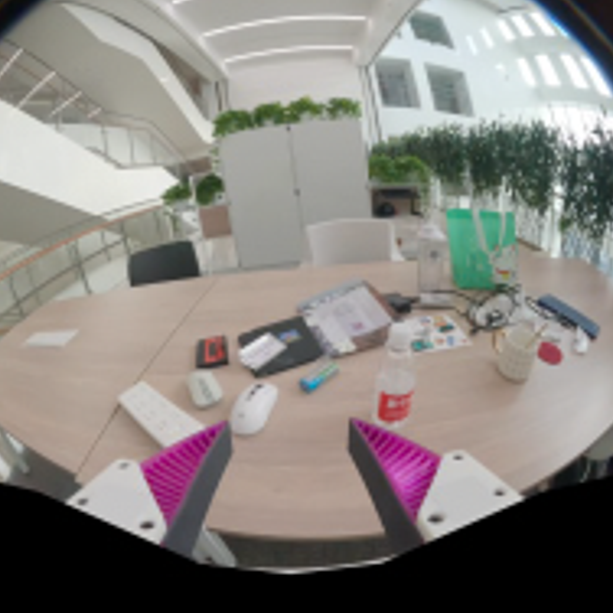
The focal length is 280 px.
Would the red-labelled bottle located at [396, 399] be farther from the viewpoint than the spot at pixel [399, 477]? Yes.
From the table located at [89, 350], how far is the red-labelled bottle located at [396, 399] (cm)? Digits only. 83.4
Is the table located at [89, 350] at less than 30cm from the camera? No.
